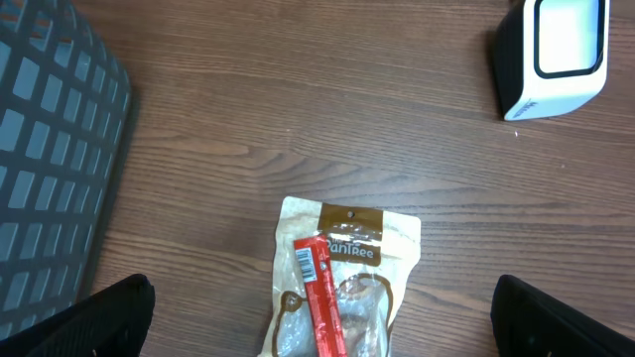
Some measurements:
Q1. If the camera-carrying gripper advances 10 inches, do the fingertips travel past the point even with the beige snack bag @ [373, 236]?
A1. yes

Q2. Are the fingertips left or right of the white barcode label from this viewpoint?
A2. right

Q3. Is the beige snack bag @ [373, 236] right or left of the gripper's fingertips from this viewpoint?
A3. right

